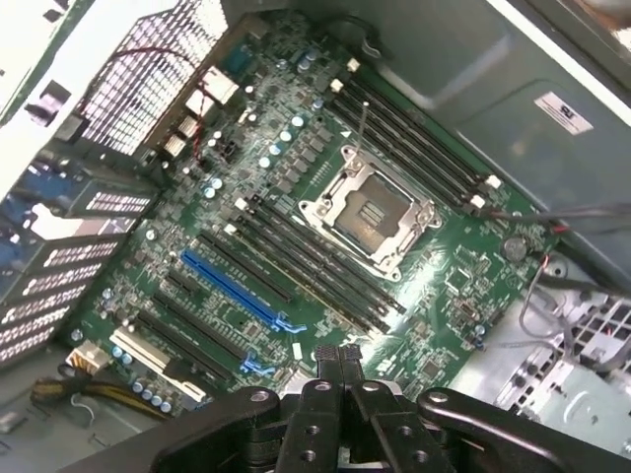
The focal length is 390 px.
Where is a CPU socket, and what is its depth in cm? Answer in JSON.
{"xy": [369, 212], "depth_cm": 31.6}
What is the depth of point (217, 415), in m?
0.09
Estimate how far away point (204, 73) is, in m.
0.27
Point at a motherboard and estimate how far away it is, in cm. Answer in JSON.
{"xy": [314, 221], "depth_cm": 31.4}
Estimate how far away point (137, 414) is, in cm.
30.2
